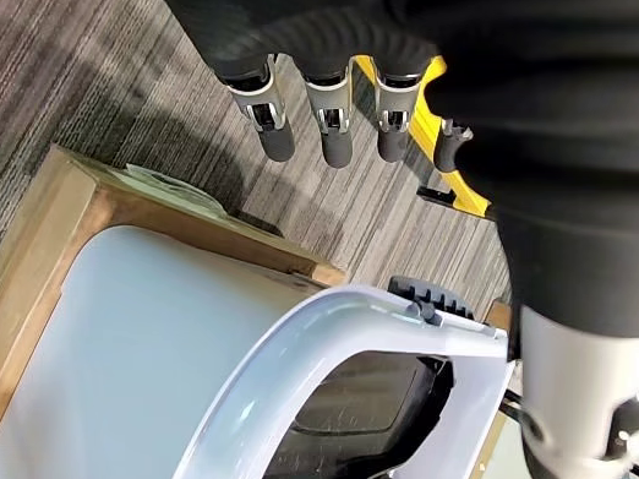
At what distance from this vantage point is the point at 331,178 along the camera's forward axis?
0.772 meters

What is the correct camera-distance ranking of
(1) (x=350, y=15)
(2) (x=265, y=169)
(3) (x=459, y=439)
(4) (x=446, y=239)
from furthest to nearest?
1. (4) (x=446, y=239)
2. (2) (x=265, y=169)
3. (3) (x=459, y=439)
4. (1) (x=350, y=15)

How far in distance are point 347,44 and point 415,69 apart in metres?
0.039

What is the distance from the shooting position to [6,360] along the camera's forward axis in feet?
1.153

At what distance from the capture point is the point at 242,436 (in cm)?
13.6

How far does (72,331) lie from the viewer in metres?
0.326

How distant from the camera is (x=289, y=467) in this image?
26.3 centimetres

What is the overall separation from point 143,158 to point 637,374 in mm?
564

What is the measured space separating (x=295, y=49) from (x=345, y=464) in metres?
0.323

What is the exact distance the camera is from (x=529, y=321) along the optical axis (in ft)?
0.221

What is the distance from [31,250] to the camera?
385mm

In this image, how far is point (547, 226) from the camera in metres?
0.054

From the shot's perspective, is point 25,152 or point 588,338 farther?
point 25,152

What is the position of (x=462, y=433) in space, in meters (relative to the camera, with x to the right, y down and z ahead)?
(0.158, 0.214, 0.412)

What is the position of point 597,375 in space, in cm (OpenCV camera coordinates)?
(4.8, 2.3, 6.2)

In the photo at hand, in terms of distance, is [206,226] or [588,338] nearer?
[588,338]

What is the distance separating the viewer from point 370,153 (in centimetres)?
83.5

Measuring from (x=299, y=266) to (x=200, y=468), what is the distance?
0.414m

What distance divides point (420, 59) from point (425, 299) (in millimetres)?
208

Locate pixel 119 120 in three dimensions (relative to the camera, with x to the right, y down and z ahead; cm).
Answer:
(-24.3, -14.6, 50.1)

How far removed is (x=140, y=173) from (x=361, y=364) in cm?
38.0

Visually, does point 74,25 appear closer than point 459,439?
No

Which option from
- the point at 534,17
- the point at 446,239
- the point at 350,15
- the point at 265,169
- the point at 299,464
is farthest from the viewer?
the point at 446,239
